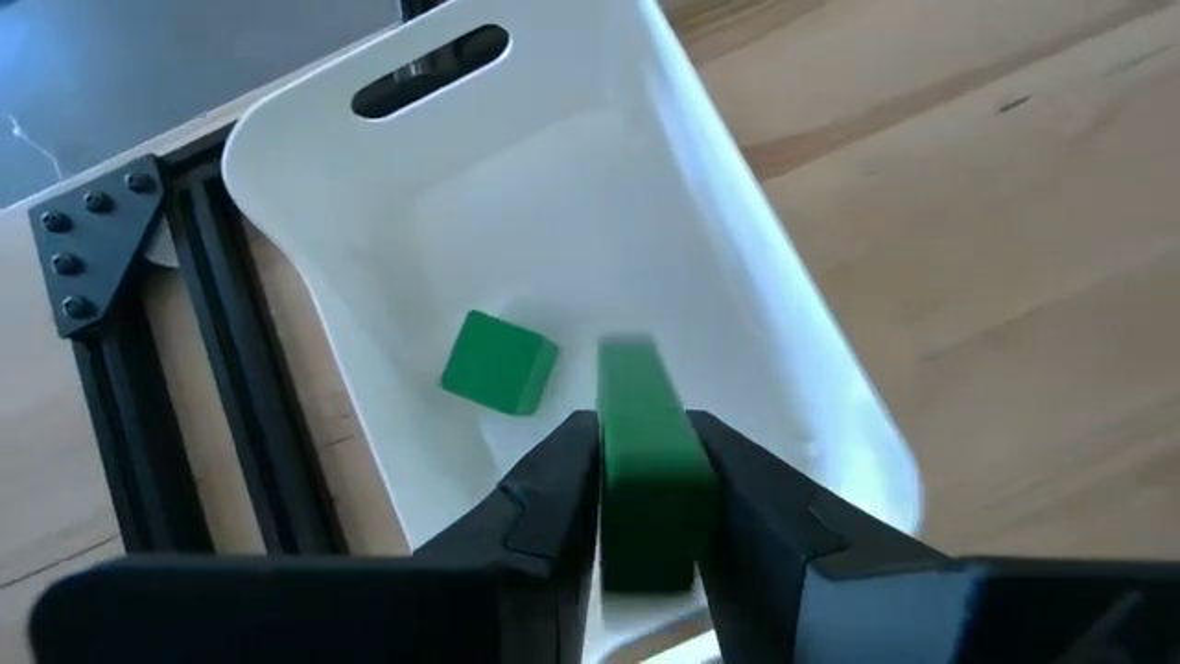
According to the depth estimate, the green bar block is 8.8 cm from the camera.
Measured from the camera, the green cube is 21.5 cm away.
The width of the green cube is 3.8 cm.
